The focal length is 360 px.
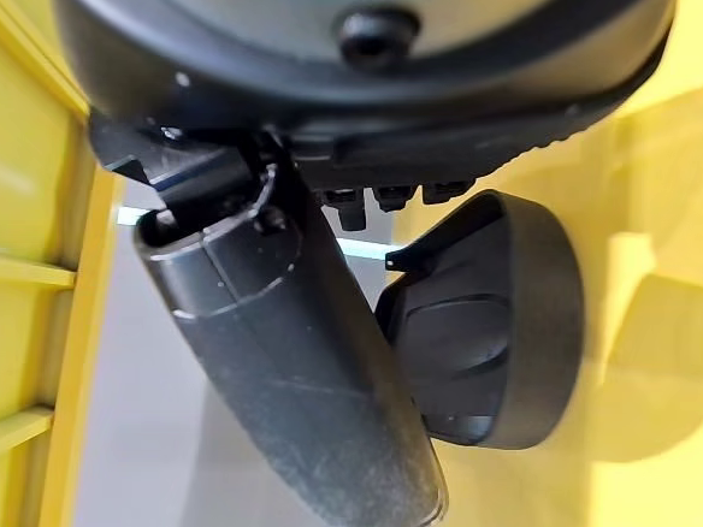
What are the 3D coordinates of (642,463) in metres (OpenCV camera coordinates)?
(0.113, 0.078, 0.136)

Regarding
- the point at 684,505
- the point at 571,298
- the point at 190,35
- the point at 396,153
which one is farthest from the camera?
the point at 571,298

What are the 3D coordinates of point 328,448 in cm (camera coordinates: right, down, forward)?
(-0.4, 3.3, 6.3)

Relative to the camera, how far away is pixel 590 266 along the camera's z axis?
175 mm

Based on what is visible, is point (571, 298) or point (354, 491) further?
point (571, 298)

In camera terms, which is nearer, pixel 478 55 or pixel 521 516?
pixel 478 55

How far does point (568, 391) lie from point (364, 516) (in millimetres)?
130

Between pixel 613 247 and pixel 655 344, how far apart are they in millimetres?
46

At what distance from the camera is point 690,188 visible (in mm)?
138

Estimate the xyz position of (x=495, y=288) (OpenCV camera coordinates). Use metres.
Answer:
(0.076, 0.013, 0.190)

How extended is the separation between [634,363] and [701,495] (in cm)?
4.8

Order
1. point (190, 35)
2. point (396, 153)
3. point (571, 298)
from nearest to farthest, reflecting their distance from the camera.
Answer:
point (190, 35) < point (396, 153) < point (571, 298)

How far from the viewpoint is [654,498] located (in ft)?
0.423

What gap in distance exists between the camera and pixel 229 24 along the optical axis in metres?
0.041

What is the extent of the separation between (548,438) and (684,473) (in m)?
0.058

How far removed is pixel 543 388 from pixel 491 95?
0.145 metres

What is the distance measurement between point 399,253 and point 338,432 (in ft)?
0.719

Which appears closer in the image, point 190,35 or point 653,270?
point 190,35

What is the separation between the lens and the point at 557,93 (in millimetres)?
53

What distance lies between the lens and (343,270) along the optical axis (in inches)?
2.41

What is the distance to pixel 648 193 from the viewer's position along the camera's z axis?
0.503 feet

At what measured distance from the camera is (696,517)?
115mm

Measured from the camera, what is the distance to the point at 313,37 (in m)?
0.042
